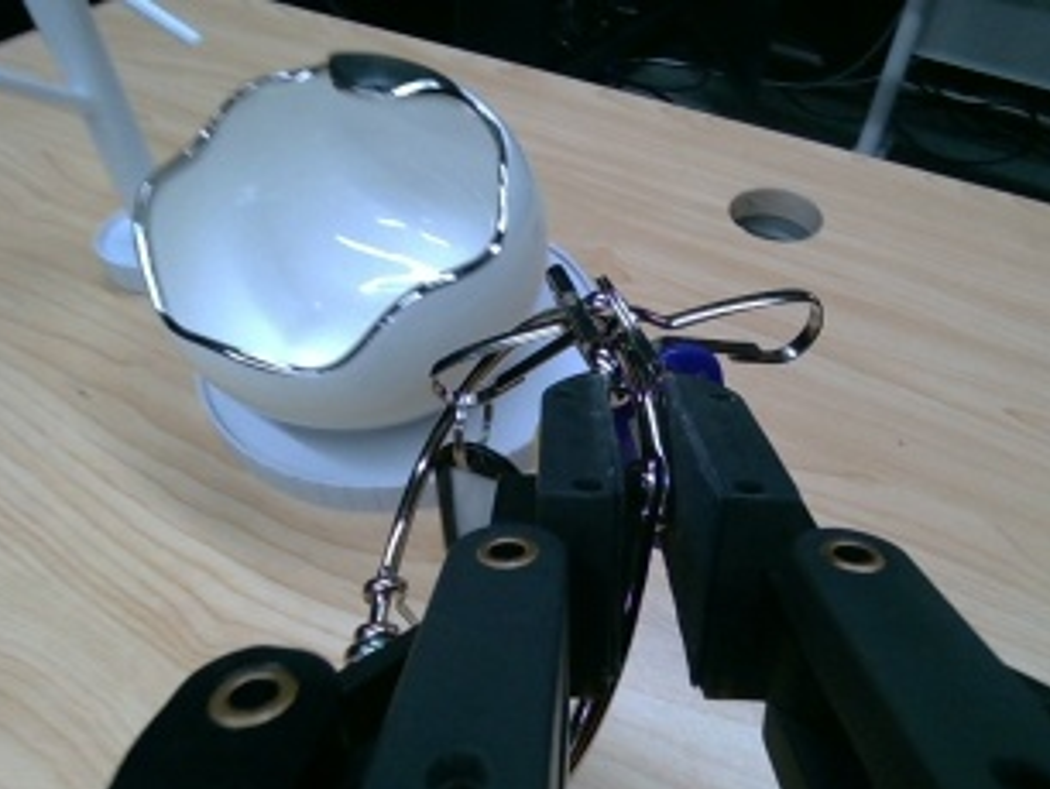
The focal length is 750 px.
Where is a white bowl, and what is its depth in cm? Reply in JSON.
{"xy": [337, 241], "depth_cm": 23.2}
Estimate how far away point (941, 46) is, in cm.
142.9
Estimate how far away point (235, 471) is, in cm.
28.1
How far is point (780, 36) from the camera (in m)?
1.975
